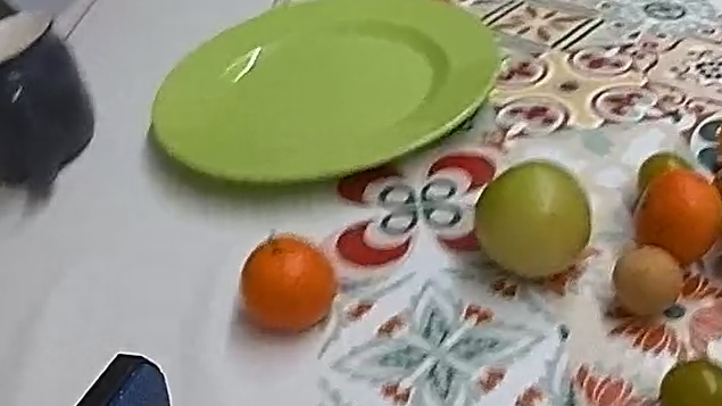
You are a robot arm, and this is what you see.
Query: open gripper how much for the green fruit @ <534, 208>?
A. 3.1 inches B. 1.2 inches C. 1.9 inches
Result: C.
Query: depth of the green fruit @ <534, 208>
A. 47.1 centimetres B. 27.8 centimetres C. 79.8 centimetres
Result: B.
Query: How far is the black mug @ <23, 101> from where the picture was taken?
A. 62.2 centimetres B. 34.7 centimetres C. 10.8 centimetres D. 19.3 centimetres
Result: B.
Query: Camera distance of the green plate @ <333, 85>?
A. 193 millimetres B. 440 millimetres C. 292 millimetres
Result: B.
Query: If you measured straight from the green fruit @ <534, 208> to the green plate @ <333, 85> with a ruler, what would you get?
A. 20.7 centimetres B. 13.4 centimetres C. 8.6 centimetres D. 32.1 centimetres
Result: A.
